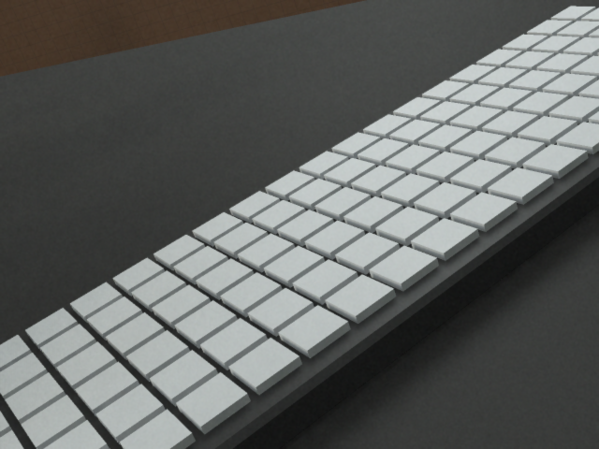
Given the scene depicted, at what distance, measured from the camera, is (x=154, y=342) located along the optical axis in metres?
0.267

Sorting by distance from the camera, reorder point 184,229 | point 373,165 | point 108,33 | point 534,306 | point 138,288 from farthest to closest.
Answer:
1. point 108,33
2. point 184,229
3. point 373,165
4. point 138,288
5. point 534,306

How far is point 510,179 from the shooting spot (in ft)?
0.946

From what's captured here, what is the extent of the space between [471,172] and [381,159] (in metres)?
0.047

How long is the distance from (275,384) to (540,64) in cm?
22.3

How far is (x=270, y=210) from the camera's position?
12.88 inches

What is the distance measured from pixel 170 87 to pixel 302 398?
0.420 metres

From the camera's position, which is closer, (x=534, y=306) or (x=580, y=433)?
(x=580, y=433)

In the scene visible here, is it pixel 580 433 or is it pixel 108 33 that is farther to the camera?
pixel 108 33

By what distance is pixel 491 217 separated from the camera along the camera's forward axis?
270 millimetres

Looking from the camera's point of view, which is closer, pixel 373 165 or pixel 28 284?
pixel 373 165

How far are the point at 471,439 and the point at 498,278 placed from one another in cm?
6.8

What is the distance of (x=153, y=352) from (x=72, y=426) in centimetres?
3.5

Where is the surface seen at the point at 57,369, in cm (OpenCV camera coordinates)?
(-8.2, 4.9, 27.3)

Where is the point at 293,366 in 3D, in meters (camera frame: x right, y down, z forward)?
(-0.002, 0.041, 0.236)

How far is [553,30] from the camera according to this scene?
1.334ft

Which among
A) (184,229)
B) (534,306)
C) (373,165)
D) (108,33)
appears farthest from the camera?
(108,33)

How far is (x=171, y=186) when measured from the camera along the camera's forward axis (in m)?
0.431

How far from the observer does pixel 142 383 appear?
0.254 metres

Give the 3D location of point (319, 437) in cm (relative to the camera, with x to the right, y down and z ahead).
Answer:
(0.6, 6.1, 22.9)

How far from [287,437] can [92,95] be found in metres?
0.491

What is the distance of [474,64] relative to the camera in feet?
1.342

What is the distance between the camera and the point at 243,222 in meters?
0.333
